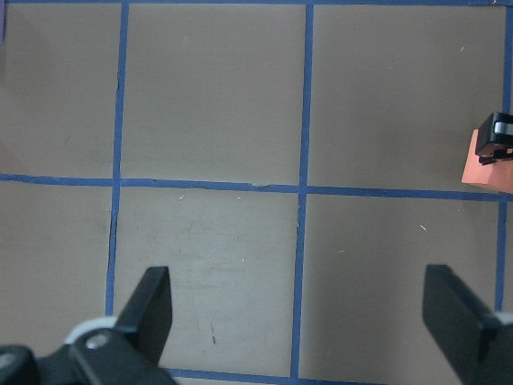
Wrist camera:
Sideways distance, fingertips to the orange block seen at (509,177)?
right: 23.7 centimeters

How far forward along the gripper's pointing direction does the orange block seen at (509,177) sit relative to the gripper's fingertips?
28.9 centimeters

